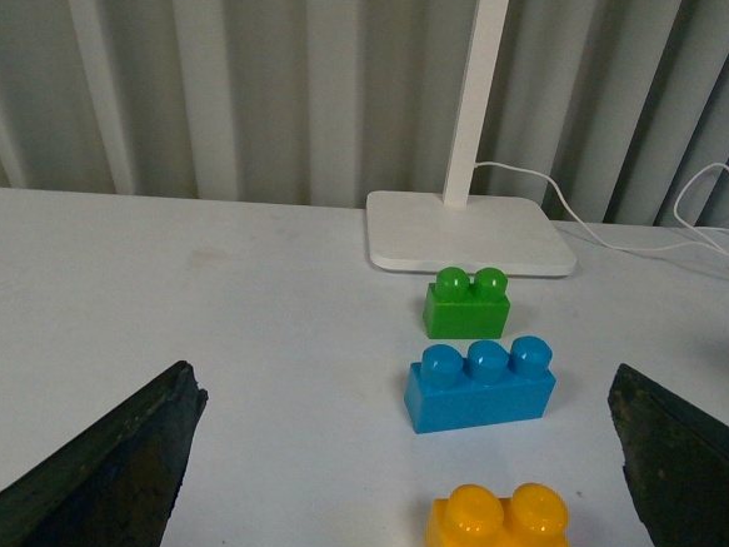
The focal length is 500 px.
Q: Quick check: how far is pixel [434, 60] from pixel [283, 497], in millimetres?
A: Best guess: 518 mm.
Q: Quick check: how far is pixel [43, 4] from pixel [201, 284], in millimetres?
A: Best guess: 403 mm.
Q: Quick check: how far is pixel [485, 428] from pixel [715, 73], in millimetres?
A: Best guess: 499 mm.
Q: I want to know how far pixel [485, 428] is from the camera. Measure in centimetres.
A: Looks like 34.7 cm.
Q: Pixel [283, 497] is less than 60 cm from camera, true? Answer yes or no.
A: yes
